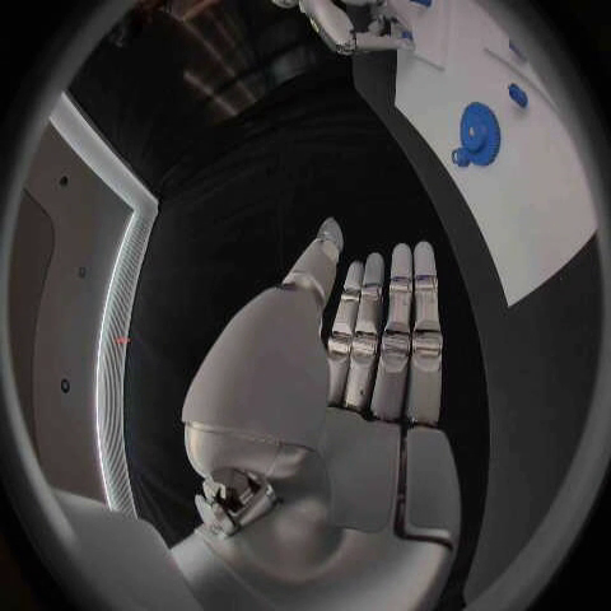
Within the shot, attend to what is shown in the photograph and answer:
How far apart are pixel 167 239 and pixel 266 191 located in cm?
92.4

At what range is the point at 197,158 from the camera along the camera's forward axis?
1.12m

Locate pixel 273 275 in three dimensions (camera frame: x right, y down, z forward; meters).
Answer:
(-0.145, -0.108, 0.719)

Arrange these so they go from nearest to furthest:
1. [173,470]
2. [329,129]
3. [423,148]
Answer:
[423,148], [173,470], [329,129]

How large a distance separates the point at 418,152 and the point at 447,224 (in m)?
0.13

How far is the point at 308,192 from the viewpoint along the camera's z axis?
0.78 metres

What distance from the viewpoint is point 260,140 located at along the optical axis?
1.02 m

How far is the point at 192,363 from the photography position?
0.74 metres

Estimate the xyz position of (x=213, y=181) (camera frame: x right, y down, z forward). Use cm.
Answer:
(-70.2, -75.4, 106.0)

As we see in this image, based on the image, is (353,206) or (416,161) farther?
(353,206)

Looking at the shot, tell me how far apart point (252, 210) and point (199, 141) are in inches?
35.85

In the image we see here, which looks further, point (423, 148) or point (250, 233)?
point (250, 233)

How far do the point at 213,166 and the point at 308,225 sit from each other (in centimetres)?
108.2

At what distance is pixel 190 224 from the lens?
39.97 inches

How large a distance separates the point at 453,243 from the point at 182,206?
5.433ft

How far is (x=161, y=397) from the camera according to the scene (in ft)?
2.48

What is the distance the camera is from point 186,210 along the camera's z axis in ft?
3.56

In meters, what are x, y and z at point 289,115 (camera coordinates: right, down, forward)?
(-0.129, -1.109, 0.959)

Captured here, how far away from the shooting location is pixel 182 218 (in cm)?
107.6

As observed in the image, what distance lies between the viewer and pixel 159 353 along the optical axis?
2.754 ft

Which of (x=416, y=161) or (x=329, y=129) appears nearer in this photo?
(x=416, y=161)

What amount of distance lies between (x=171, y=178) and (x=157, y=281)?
34.19 inches

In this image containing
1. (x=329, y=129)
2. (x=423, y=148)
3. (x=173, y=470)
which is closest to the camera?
(x=423, y=148)
